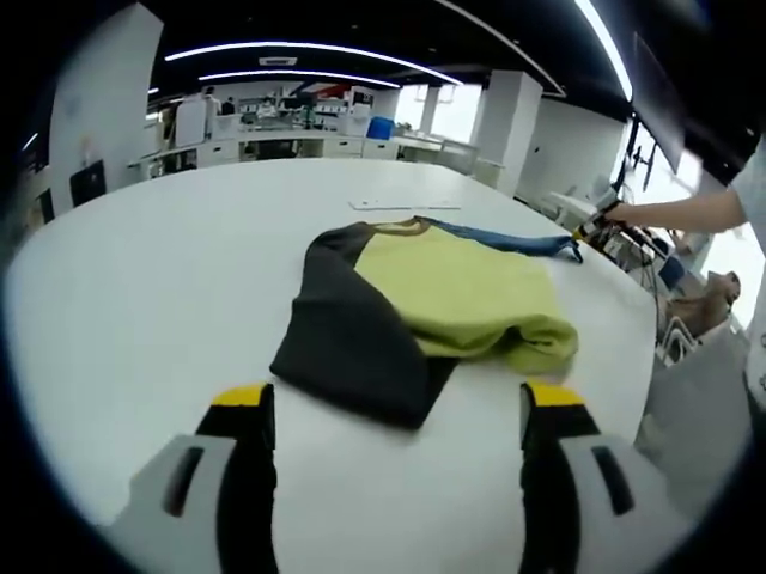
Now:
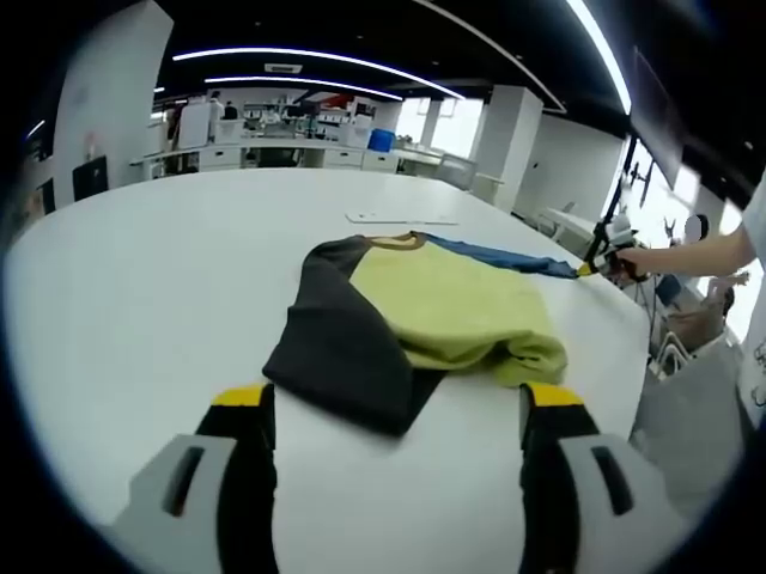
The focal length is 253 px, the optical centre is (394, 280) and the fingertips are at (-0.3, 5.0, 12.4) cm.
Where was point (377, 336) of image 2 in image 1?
[386, 325]
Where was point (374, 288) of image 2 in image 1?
[380, 276]
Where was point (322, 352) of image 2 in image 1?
[330, 344]
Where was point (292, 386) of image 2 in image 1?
[301, 382]
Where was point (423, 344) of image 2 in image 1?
[434, 332]
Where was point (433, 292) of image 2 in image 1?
[441, 277]
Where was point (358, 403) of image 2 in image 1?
[370, 396]
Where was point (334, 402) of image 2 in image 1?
[343, 397]
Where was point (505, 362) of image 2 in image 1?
[518, 348]
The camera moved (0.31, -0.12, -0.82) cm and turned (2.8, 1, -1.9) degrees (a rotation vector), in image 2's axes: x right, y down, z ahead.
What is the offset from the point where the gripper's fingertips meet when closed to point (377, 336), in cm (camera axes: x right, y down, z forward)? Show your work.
Match in image 1: (386, 325)
Lens distortion: small
With the camera's turn undone = (386, 325) rotated by (-2.8, -1, 1.9) degrees = (380, 338)
Parallax in x = 380 - 377 = 3 px, too small to triangulate
Estimated depth ~ 20.8 cm
Right of the camera = (x - centre x) * depth / focal length = (377 - 394) * 20.8 / 253 = -1.4 cm
Down from the camera = (y - centre y) * depth / focal length = (336 - 280) * 20.8 / 253 = 4.6 cm
From the fingertips = (right, down, depth) - fingertips = (-1.4, 4.6, 20.8) - (-0.3, 5.0, 12.4) = (-1.1, -0.4, 8.4) cm
Between the fingers? no
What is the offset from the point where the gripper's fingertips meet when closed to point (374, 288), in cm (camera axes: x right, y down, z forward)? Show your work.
Match in image 1: (380, 276)
Lens distortion: small
With the camera's turn undone = (380, 276) rotated by (-2.8, -1, 1.9) degrees = (375, 288)
Parallax in x = 375 - 374 = 1 px, too small to triangulate
Estimated depth ~ 30.7 cm
Right of the camera = (x - centre x) * depth / focal length = (374 - 394) * 30.7 / 253 = -2.4 cm
Down from the camera = (y - centre y) * depth / focal length = (288 - 280) * 30.7 / 253 = 1.0 cm
From the fingertips = (right, down, depth) - fingertips = (-2.4, 1.0, 30.7) - (-0.3, 5.0, 12.4) = (-2.1, -4.0, 18.3) cm
Between the fingers? no
